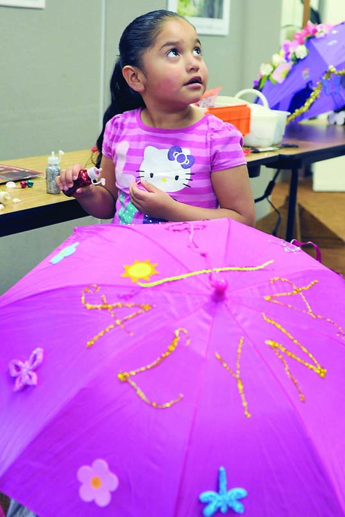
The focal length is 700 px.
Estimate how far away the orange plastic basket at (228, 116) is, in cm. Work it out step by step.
Edges: (209, 107), (248, 133)
True size: about 17.8 cm
Size in the image = sqrt((248 - 209)^2 + (133 - 107)^2) = 47 px
Distance from the camera = focal length * true size / size in the image = 700 * 17.8 / 47 = 265.1 cm
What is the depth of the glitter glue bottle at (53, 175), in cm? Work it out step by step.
Edges: (53, 151), (50, 194)
True size: about 11.6 cm
Size in the image = sqrt((53 - 50)^2 + (194 - 151)^2) = 43 px
Distance from the camera = focal length * true size / size in the image = 700 * 11.6 / 43 = 188.8 cm
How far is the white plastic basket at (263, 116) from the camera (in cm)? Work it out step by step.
Edges: (257, 90), (257, 147)
True size: about 22.9 cm
Size in the image = 147 - 90 = 57 px
Distance from the camera = focal length * true size / size in the image = 700 * 22.9 / 57 = 281.2 cm
